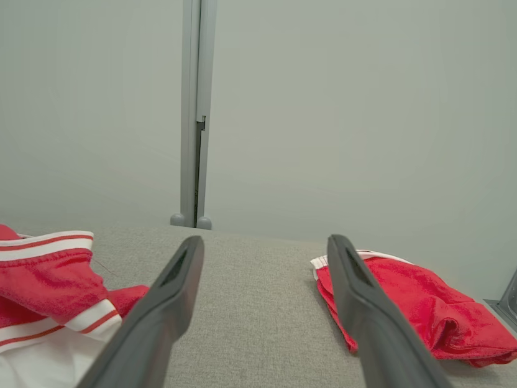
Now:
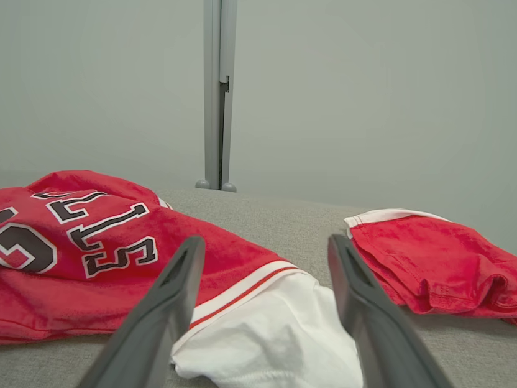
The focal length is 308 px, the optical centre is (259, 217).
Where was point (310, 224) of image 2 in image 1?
[279, 264]
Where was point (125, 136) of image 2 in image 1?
[101, 170]
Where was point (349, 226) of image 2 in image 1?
[315, 267]
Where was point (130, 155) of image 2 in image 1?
[105, 188]
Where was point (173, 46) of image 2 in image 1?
[151, 87]
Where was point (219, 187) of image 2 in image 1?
[194, 222]
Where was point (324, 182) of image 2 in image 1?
[297, 217]
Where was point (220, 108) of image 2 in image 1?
[196, 146]
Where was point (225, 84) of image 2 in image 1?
[201, 123]
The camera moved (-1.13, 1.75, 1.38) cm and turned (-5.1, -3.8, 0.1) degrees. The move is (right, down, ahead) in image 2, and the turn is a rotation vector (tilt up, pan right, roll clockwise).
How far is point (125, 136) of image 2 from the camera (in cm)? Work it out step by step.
Same point in image 1: (101, 170)
Lens distortion: small
With the camera's turn undone = (101, 170) rotated by (5.1, 3.8, -0.1) degrees = (123, 144)
Disparity in y = 144 - 136 = 8 px, too small to triangulate
Depth by eye: about 79.1 cm
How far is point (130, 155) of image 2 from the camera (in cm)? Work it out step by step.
Same point in image 1: (105, 188)
Lens distortion: small
With the camera's turn undone = (105, 188) rotated by (5.1, 3.8, -0.1) degrees = (128, 162)
Disparity in y = 162 - 155 = 7 px, too small to triangulate
Depth by eye: about 81.4 cm
